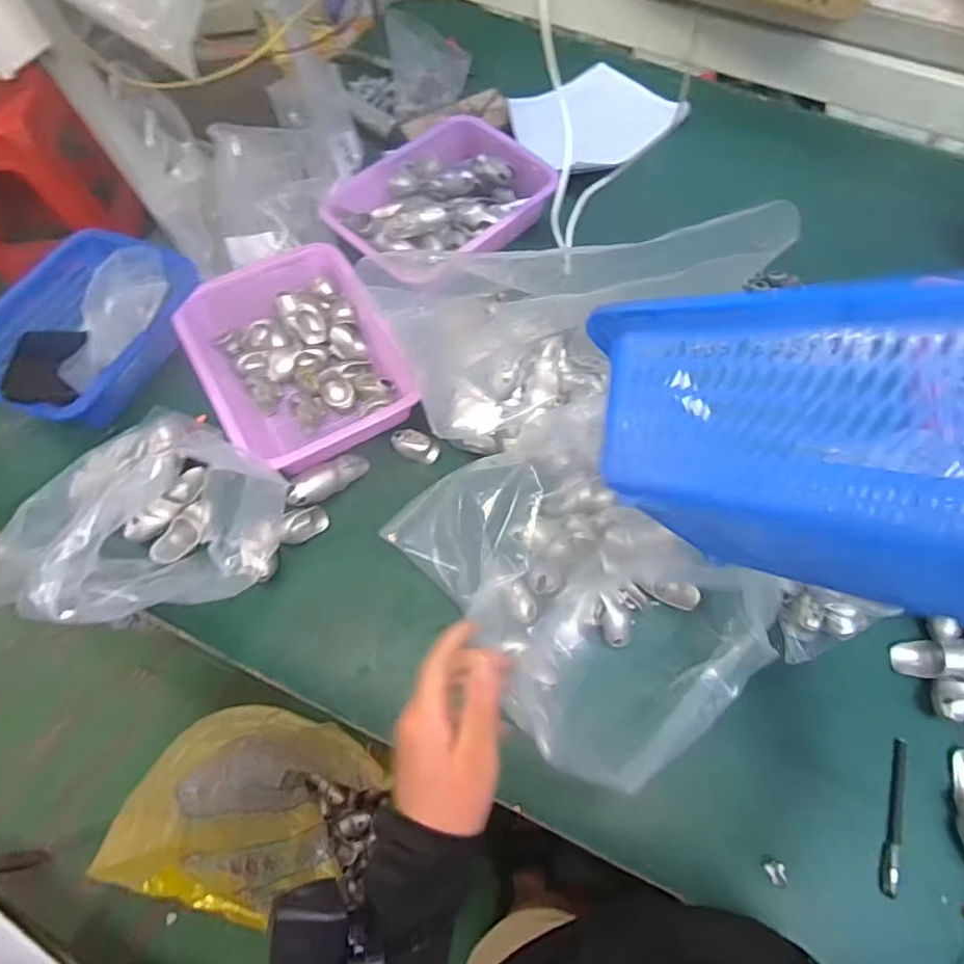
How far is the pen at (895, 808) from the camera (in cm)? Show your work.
Edges: (898, 738), (887, 898)
Physical span across the line of sight ≈ 15.8 cm
Span in the image = √((898 - 887)² + (898 - 738)²) = 160 px
Focal length ≈ 580 px
Distance = focal length · physical span / span in the image = 580 · 15.8 / 160 = 57.3 cm
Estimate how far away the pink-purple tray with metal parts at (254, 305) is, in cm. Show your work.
Edges: (249, 265), (340, 454)
Physical span across the line of sight ≈ 27.1 cm
Span in the image = √((340 - 249)² + (454 - 265)²) = 210 px
Distance = focal length · physical span / span in the image = 580 · 27.1 / 210 = 74.8 cm
